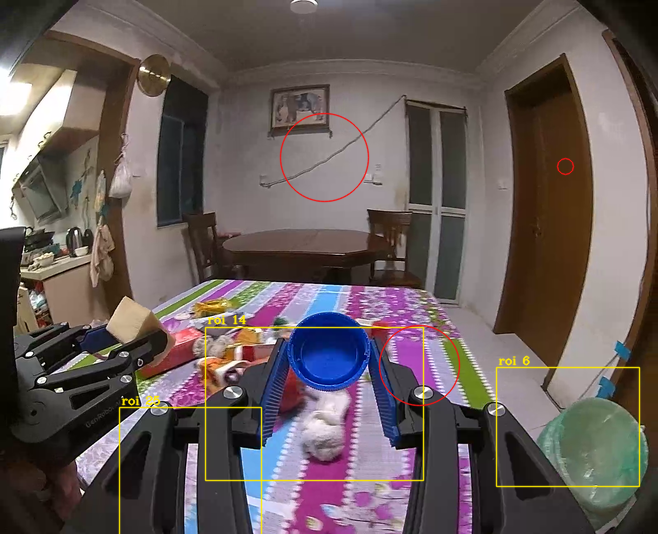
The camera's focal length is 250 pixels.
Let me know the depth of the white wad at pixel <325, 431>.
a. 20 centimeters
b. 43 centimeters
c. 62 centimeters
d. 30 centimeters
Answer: a.
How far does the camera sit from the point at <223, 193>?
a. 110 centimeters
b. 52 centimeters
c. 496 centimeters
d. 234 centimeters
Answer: d.
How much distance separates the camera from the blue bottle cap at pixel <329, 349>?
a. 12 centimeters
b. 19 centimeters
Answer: a.
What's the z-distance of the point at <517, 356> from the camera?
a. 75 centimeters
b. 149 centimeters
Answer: b.
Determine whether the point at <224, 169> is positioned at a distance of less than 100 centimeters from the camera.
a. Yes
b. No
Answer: b.
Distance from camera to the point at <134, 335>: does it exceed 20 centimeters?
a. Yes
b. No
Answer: b.
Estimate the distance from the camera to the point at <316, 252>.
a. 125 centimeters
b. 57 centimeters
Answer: a.
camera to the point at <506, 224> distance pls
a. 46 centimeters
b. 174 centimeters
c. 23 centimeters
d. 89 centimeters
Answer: b.
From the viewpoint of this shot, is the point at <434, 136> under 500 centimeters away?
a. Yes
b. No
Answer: a.
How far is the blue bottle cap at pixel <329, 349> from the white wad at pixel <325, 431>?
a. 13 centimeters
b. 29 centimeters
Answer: a.
